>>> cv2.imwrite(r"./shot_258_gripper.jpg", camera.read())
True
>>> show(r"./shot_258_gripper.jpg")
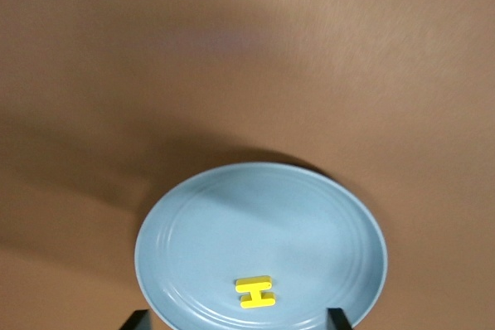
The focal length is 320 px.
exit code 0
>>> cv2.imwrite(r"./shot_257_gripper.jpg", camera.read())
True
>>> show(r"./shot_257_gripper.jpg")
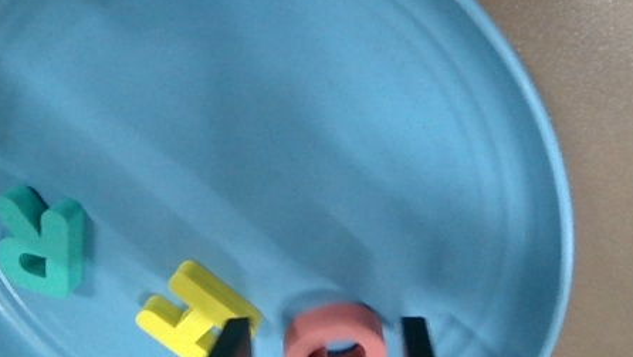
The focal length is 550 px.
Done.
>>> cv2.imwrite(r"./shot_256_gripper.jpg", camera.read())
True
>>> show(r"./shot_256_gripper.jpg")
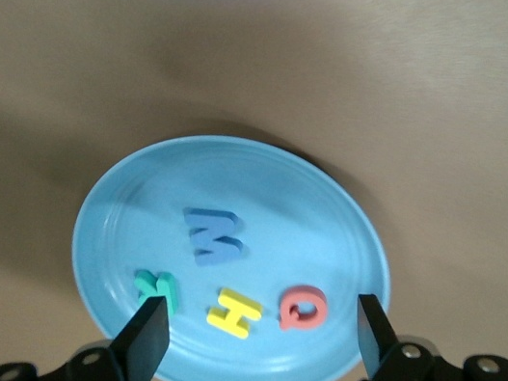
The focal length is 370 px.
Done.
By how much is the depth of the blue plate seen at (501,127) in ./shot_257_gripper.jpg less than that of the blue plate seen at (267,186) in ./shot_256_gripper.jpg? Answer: 0.086 m.
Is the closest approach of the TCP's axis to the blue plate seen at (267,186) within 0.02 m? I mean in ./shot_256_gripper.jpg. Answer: No.
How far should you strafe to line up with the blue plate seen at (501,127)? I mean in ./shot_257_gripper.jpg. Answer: 0.045 m right.
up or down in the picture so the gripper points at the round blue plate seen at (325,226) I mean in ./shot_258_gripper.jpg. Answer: Up.
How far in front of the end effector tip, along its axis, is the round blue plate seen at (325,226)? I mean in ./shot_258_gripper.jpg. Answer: 0.089 m.
